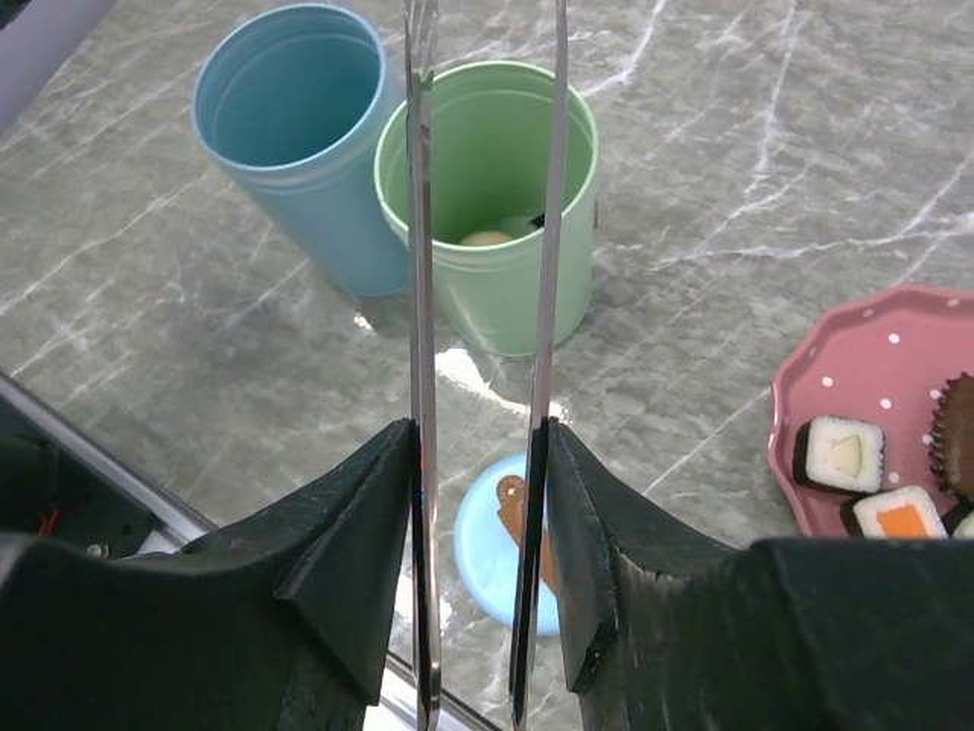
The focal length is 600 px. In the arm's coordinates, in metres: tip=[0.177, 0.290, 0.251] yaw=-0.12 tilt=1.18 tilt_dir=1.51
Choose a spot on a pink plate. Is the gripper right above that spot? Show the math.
Pink plate: at (874, 361)
Going straight down, the gripper lands at: (551, 505)
Offset right in the image ~ 0.203 m
Offset up in the image ~ 0.085 m
Image right, in the arm's axes = (cos(yaw), sin(yaw)) = (cos(-0.12), sin(-0.12)) = (0.993, -0.120)
Image up, in the arm's axes = (-sin(yaw), cos(yaw)) = (0.120, 0.993)
Move = offset right * image right + offset up * image up = 0.203 * (0.993, -0.120) + 0.085 * (0.120, 0.993) = (0.212, 0.060) m
Target = tip + move = (0.177, 0.290) + (0.212, 0.060) = (0.389, 0.350) m
Length of the move = sqrt(0.212**2 + 0.060**2) = 0.220 m
Lined up (within 0.02 m)? 0.220 >= 0.02, so no
